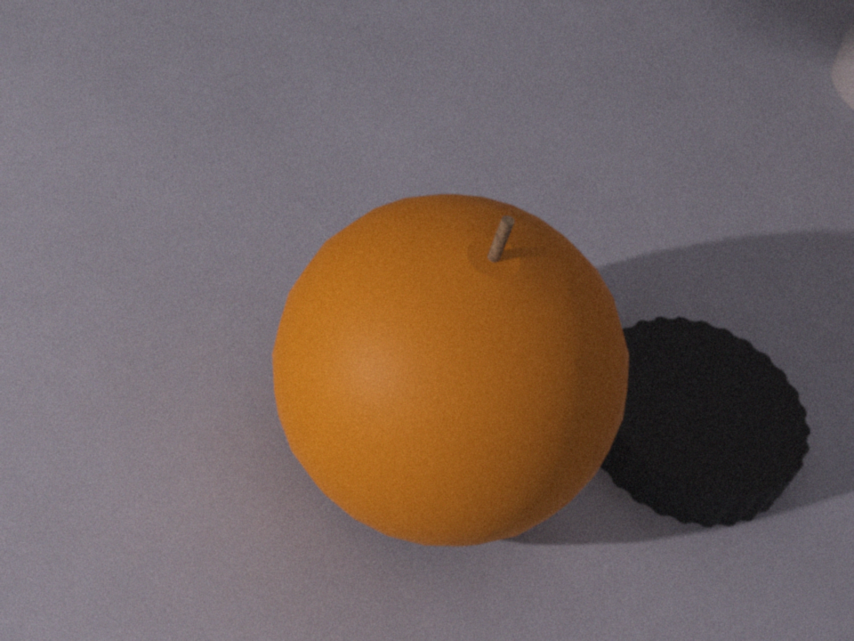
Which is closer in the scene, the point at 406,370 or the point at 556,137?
the point at 406,370

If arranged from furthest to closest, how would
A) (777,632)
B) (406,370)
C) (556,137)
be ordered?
(556,137), (777,632), (406,370)

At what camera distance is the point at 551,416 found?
251 mm

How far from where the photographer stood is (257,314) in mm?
325

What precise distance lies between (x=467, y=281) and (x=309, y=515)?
71 millimetres

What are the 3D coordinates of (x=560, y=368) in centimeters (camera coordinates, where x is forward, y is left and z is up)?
(25.2, -2.5, -0.9)

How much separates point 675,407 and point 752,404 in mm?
21

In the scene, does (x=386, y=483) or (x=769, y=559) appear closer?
(x=386, y=483)

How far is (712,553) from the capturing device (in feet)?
1.016

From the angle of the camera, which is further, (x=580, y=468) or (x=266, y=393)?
(x=266, y=393)

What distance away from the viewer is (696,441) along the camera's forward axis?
314mm

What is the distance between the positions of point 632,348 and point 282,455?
0.296ft

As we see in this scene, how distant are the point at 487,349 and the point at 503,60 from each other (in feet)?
0.621

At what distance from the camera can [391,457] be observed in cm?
25.1

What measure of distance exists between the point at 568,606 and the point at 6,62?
0.207 meters

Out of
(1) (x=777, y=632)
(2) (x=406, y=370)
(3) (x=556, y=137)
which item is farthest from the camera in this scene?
(3) (x=556, y=137)

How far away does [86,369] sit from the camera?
30.2 cm

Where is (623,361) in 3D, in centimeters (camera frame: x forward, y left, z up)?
(27.0, -3.9, -0.8)

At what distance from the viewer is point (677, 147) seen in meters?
0.407

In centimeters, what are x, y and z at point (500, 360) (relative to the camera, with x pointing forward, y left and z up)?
(24.8, -1.3, -0.7)

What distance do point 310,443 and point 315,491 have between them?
0.116 feet

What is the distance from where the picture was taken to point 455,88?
15.78 inches

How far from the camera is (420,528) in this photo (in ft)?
0.862
